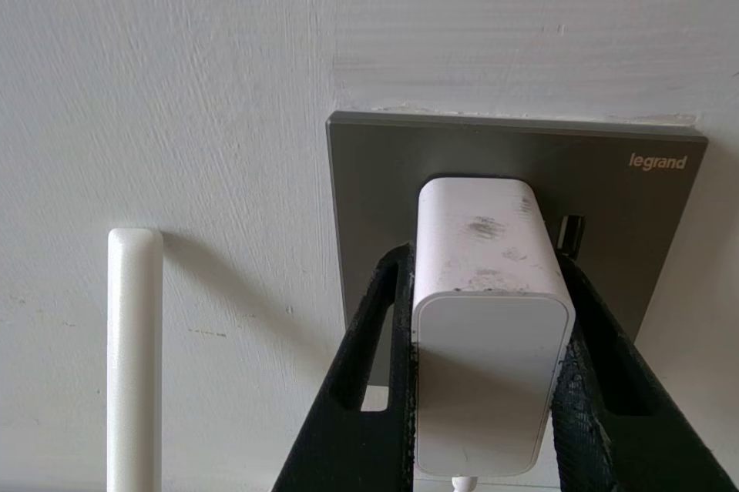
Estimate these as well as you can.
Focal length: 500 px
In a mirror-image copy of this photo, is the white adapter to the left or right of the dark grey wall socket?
right
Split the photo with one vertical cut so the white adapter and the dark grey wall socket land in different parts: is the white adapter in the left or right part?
left
